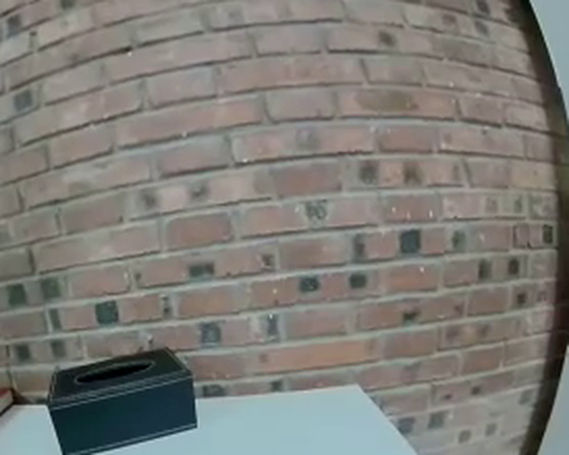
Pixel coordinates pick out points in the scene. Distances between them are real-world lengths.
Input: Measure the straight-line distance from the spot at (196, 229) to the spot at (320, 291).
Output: About 22.4 centimetres
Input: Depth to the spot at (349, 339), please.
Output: About 54.0 centimetres
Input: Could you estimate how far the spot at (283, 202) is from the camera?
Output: About 52.0 centimetres
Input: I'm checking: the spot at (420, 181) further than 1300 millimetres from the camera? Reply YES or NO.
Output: NO
